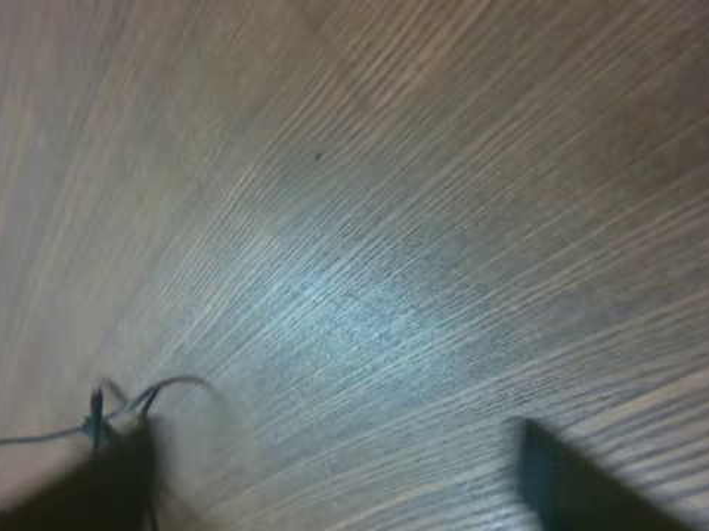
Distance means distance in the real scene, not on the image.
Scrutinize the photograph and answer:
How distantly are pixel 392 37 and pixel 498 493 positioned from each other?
0.550ft

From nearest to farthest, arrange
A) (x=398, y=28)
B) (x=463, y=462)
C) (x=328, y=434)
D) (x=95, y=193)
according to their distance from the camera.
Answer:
(x=398, y=28) < (x=463, y=462) < (x=328, y=434) < (x=95, y=193)

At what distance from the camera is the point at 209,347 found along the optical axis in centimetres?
25.9

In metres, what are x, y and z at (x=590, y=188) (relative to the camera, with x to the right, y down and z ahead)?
(0.068, -0.022, 0.139)

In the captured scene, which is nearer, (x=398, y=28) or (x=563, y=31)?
(x=563, y=31)

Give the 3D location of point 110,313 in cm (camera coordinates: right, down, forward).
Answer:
(-16.3, 3.2, 31.5)

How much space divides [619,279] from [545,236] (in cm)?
2.4

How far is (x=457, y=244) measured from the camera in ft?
0.544

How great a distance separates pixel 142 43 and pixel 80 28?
6.3 centimetres

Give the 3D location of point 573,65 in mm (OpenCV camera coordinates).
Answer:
(62, -56, 135)

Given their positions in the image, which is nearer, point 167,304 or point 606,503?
point 606,503

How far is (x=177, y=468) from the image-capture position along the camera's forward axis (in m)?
0.305

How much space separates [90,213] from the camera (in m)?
0.304

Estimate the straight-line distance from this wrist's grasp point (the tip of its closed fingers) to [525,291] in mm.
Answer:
88

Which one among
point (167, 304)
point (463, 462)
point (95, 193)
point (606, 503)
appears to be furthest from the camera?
point (95, 193)

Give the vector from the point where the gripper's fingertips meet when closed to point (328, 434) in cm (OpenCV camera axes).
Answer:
(-1.0, 4.3, 12.5)

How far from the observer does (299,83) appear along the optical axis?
0.190 meters

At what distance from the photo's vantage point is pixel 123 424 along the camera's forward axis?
0.338 metres

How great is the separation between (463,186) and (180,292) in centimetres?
17.4

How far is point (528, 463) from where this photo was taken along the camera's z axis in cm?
9.2

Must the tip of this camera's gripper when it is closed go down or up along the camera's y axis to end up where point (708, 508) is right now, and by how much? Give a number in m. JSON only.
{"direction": "down", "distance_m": 0.035}

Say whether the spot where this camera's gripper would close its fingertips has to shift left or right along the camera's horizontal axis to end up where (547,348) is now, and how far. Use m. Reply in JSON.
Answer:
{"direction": "right", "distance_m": 0.064}

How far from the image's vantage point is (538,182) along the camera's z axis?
147mm

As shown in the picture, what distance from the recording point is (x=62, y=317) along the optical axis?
360 mm

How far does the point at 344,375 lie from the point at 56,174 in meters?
0.254

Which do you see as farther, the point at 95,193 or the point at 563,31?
the point at 95,193

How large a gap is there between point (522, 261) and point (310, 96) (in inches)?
4.03
